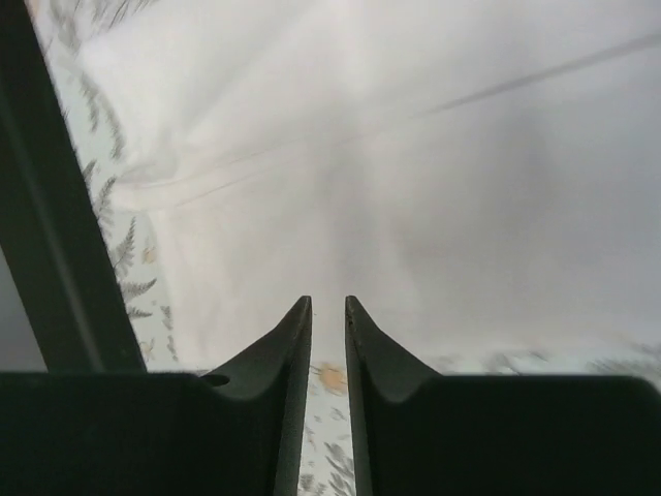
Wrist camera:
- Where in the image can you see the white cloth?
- (413, 186)
